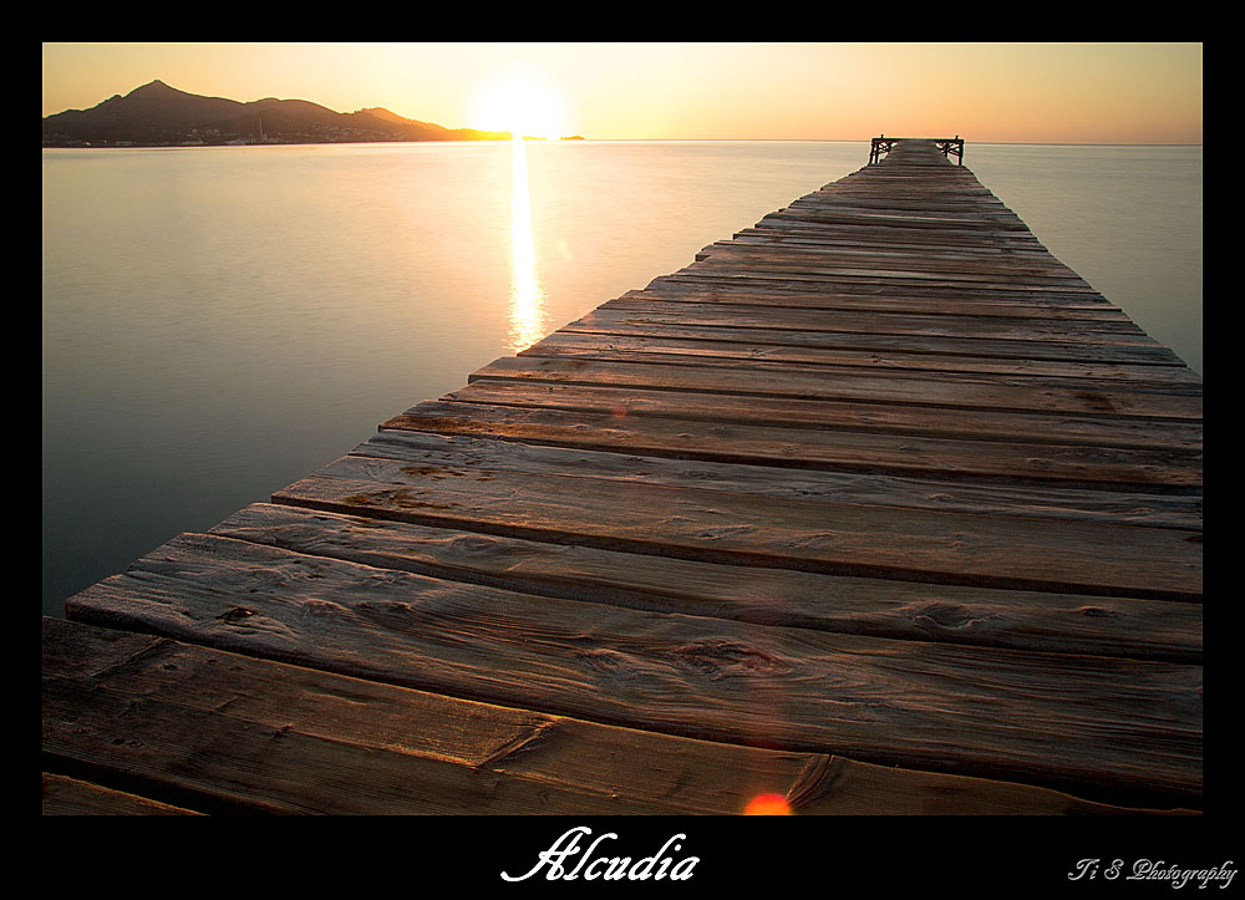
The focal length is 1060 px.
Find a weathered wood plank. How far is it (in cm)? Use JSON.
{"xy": [681, 666], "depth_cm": 104.3}
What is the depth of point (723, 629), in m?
1.07
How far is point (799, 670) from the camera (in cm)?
104.0
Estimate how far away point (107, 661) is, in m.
1.04
